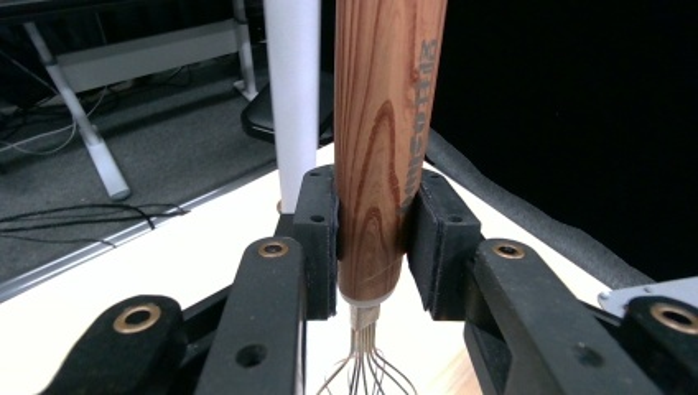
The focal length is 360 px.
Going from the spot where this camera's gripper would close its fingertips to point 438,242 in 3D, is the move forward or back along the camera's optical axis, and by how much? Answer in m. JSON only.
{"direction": "back", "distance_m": 0.031}

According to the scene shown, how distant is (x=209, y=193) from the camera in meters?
1.424

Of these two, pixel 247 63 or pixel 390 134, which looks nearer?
pixel 390 134

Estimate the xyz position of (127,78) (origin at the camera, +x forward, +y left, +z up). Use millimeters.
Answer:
(1469, 916, 495)

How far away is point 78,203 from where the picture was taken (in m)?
1.341

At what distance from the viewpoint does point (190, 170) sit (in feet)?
4.921

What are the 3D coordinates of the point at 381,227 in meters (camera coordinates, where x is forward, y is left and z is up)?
(0.094, -0.008, -0.008)

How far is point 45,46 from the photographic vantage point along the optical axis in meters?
1.204

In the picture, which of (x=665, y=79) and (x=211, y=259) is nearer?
(x=211, y=259)

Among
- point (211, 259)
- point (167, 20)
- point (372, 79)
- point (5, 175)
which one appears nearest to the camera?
point (372, 79)

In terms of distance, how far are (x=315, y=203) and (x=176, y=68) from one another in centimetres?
232.7

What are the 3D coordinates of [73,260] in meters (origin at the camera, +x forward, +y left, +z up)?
(1.202, 0.935, -0.214)

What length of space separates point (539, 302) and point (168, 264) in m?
0.494

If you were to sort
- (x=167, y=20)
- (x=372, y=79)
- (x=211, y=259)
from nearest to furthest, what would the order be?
(x=372, y=79) < (x=211, y=259) < (x=167, y=20)

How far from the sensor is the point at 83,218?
1.310 metres

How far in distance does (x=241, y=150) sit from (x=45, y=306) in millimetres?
1249

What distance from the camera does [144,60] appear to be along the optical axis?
1471 millimetres

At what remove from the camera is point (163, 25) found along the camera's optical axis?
5.443ft

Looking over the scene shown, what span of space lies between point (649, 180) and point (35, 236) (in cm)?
182.4

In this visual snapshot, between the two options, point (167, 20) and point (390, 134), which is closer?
point (390, 134)

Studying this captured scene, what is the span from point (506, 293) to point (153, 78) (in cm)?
231.8

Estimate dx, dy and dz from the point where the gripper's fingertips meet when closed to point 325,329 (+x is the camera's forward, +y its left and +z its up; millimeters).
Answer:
(300, 37, -146)

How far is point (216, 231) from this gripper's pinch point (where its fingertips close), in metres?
0.447

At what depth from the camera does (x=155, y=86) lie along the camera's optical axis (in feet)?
6.294

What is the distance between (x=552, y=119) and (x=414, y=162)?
94.2cm

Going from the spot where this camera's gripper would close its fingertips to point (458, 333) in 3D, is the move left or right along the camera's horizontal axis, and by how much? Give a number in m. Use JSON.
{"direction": "right", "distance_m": 0.123}

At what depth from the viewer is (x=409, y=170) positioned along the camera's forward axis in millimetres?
88
